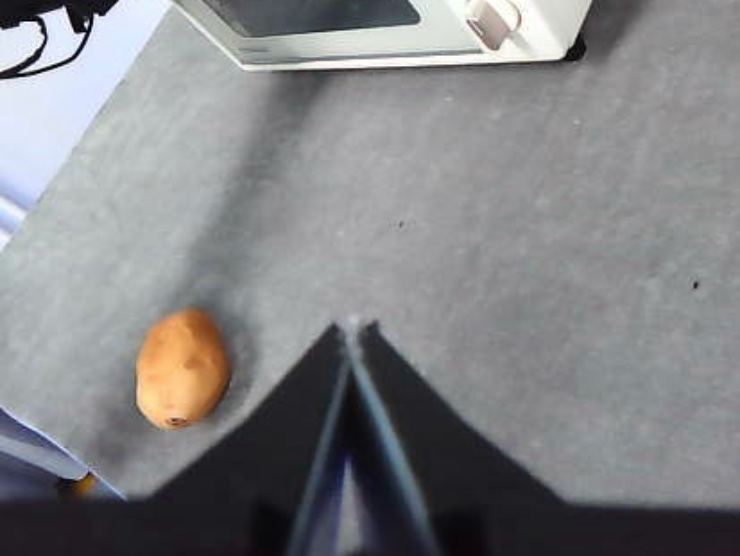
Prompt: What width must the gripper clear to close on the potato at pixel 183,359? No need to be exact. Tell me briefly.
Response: Best guess: 6cm.

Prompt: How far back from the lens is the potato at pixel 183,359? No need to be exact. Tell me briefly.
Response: Roughly 56cm from the viewpoint.

